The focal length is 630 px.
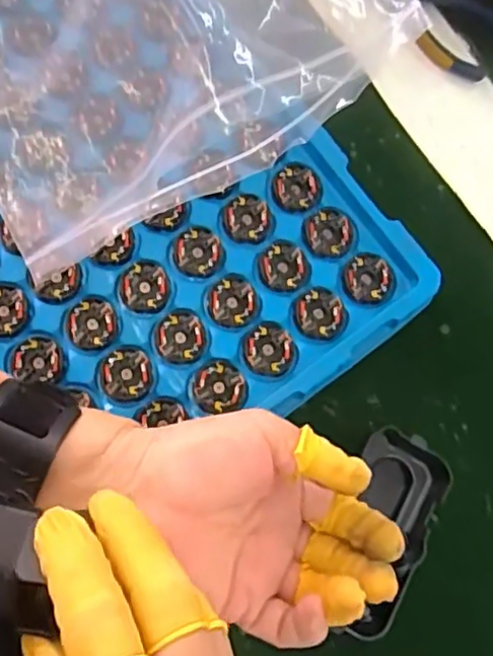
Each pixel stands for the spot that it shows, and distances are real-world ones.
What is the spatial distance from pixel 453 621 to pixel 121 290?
0.917 feet

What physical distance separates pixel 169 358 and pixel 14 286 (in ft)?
0.348

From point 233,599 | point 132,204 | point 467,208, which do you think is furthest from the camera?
point 467,208

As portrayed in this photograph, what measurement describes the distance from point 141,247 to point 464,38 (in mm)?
288

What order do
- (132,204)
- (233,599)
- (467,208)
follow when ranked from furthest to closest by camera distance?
(467,208) > (132,204) > (233,599)

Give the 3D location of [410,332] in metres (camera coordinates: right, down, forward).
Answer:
(0.105, 0.001, 0.419)

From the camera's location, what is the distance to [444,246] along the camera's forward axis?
1.432 ft

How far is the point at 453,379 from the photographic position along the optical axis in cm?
42.0

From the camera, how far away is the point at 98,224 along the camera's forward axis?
0.384 metres

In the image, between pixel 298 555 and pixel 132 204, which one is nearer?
pixel 298 555

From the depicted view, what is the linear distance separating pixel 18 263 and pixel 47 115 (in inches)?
4.01

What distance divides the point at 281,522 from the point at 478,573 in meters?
0.167

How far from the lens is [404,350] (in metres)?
0.417

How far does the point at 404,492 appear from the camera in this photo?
0.393 meters

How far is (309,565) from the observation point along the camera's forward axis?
0.303 meters

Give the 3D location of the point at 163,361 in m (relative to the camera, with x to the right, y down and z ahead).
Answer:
(-0.051, 0.019, 0.386)

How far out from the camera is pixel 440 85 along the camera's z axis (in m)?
0.450

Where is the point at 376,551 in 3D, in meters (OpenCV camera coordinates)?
(0.057, 0.097, 0.293)

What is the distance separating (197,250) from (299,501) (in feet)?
0.552

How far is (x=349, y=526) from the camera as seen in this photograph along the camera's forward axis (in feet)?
1.001

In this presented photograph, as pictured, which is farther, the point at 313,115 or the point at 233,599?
the point at 313,115

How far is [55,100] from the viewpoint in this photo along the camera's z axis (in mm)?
404

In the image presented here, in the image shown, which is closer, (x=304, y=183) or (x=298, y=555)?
(x=298, y=555)
